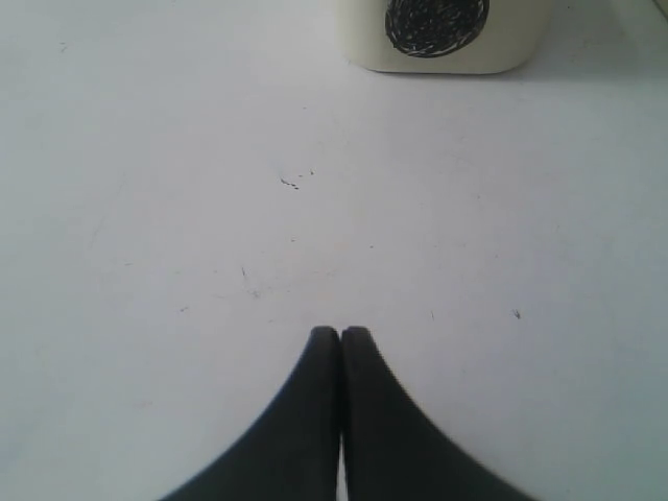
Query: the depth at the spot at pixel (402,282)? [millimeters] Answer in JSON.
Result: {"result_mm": 259}
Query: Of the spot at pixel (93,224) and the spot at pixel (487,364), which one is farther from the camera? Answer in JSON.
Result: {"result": "spot at pixel (93,224)"}
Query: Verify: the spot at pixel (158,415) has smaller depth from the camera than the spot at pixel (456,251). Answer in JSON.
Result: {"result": true}
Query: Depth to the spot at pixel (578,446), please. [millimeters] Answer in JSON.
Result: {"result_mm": 205}
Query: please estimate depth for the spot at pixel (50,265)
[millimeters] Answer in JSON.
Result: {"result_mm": 270}
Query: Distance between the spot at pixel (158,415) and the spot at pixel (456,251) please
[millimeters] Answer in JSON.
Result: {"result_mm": 164}
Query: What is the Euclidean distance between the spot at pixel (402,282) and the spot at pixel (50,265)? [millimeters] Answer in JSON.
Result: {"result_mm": 182}
